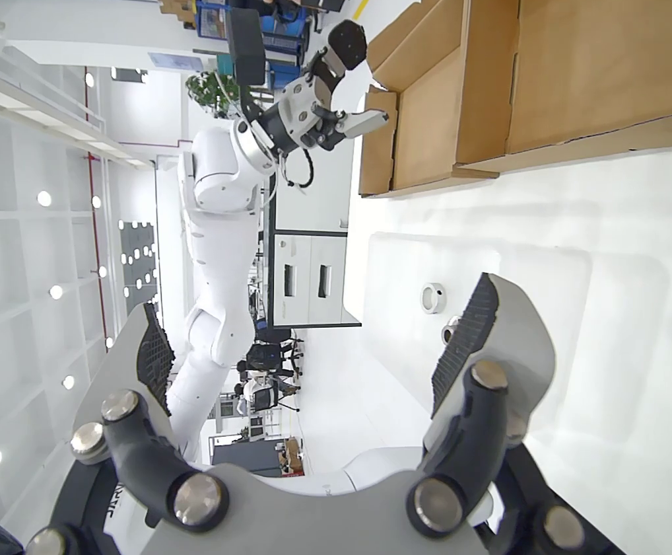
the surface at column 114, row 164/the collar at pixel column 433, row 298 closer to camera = The collar at pixel column 433, row 298
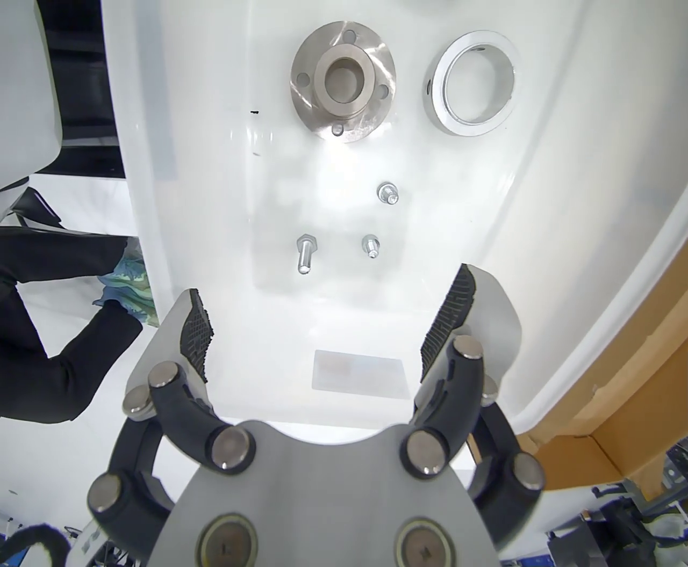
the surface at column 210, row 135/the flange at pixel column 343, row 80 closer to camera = The flange at pixel column 343, row 80
